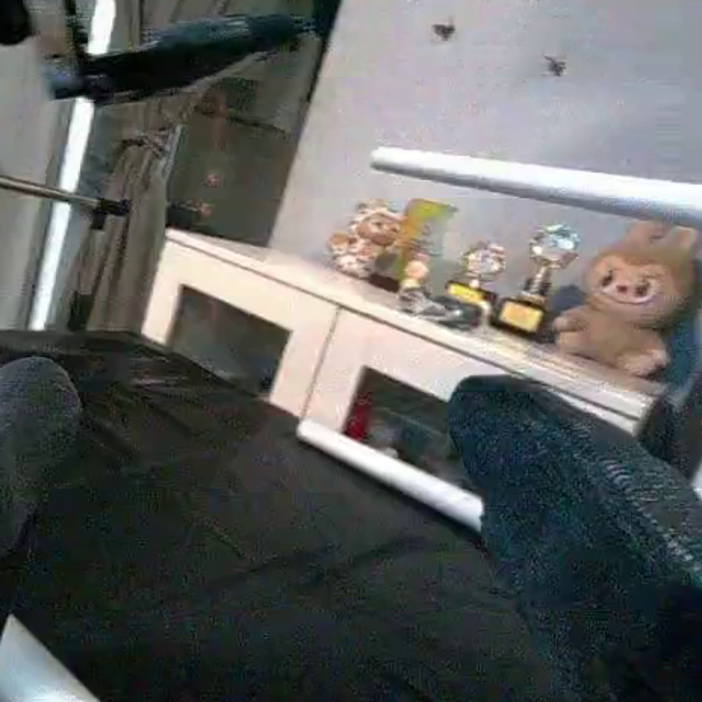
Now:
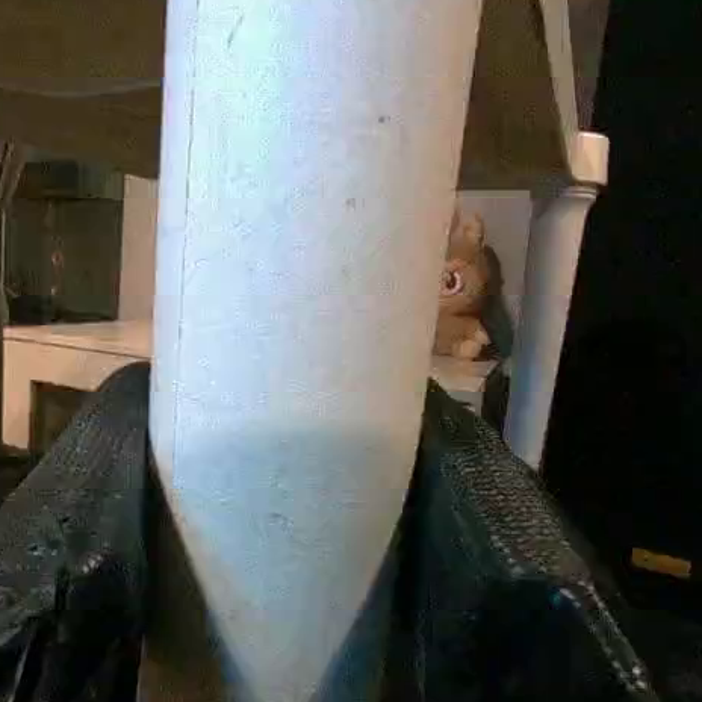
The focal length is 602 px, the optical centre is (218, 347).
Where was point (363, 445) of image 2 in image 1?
moved
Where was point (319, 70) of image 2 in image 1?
out of view
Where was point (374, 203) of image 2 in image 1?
moved
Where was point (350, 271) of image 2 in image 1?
moved
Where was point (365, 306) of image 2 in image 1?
moved
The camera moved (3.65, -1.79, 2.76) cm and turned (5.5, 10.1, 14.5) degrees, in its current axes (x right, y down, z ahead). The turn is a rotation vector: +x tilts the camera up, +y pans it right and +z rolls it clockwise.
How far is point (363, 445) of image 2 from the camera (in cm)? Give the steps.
In image 1: it moved, so can't triangulate
Depth ≈ 7.5 cm
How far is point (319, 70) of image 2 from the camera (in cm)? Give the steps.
In image 1: out of view, so can't triangulate
Depth ≈ 6.7 cm
